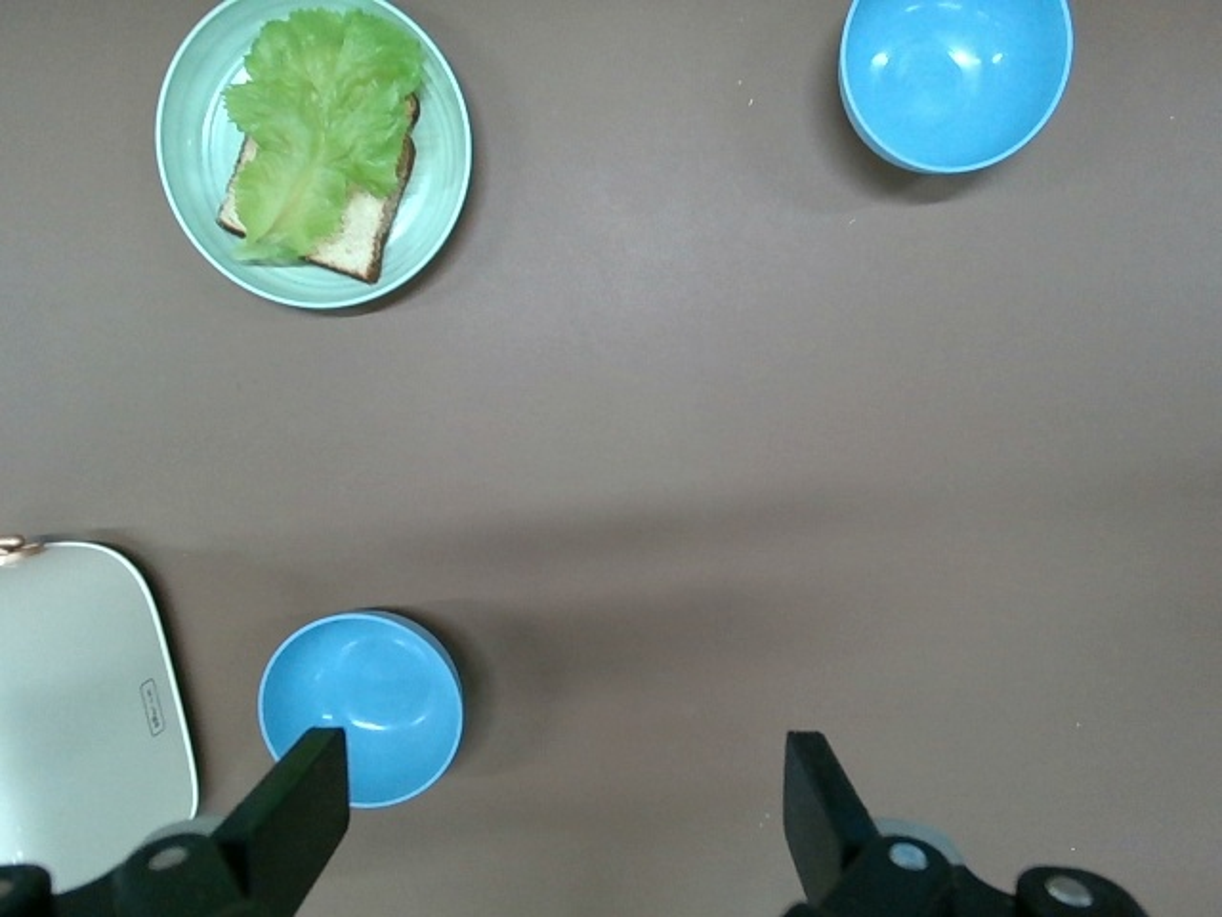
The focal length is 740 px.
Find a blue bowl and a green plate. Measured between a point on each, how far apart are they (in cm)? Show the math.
Blue bowl: at (371, 673), depth ≈ 52.7 cm
Green plate: at (197, 138), depth ≈ 48.0 cm
Offset across the image ≈ 37.6 cm
Depth offset = 52.7 − 48.0 = 4.7 cm
Straight-line distance = √(offset across the image² + depth offset²) = √(37.6² + 4.7²) = 37.9 cm
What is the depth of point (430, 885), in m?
0.565
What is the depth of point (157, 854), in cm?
10.3
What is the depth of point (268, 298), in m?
0.483
